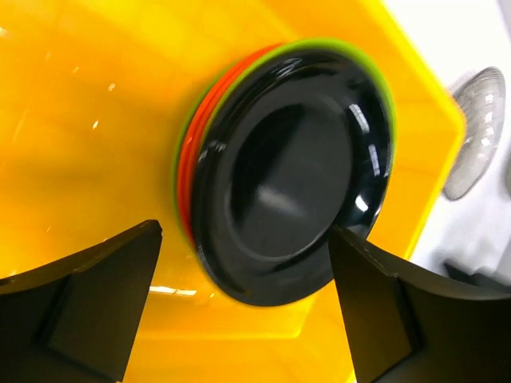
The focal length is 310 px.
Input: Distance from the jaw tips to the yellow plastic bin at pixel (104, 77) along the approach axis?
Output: 5.5cm.
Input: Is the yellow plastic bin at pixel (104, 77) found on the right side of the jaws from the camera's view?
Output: No.
